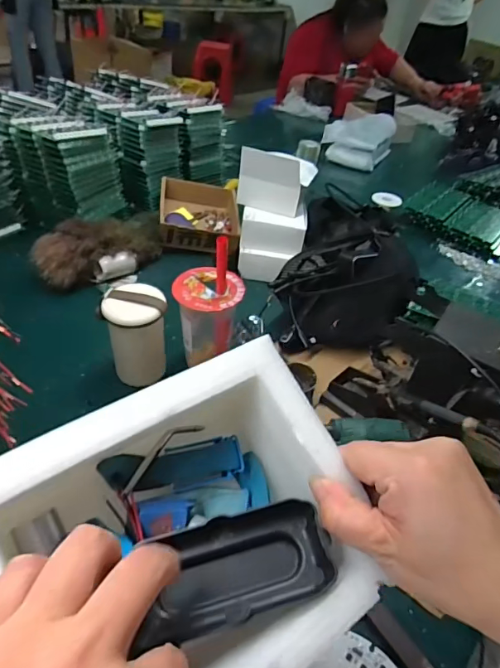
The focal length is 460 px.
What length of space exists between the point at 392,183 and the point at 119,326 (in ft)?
5.51

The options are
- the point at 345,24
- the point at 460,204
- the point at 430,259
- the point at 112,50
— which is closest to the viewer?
the point at 430,259

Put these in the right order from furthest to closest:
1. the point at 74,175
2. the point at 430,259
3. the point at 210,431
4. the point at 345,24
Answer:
the point at 345,24
the point at 430,259
the point at 74,175
the point at 210,431

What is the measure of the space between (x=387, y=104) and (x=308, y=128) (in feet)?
1.01

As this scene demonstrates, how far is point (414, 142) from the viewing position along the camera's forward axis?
181.5 centimetres

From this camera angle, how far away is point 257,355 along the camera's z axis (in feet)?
0.90

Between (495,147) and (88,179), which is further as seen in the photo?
(495,147)

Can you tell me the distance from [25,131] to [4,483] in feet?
2.43

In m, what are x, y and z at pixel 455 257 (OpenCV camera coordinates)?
(0.433, -0.161, 0.972)

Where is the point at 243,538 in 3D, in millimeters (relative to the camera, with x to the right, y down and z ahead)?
(-4, 119, 268)

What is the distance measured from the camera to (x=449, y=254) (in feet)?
3.21

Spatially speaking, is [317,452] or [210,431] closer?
[317,452]

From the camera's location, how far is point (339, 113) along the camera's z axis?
1710 mm

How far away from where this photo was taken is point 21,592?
17.2 cm

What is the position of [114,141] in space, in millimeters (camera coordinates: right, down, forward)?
(-259, -368, 882)

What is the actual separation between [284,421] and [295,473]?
3.7 cm

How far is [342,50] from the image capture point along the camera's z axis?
1.96 metres

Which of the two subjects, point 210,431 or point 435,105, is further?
point 435,105

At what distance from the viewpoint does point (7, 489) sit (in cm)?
21.1

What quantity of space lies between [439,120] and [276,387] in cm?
198.1

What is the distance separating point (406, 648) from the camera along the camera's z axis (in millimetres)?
411

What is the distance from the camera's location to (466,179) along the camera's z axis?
1.20 meters

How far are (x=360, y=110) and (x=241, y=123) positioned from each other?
466 mm
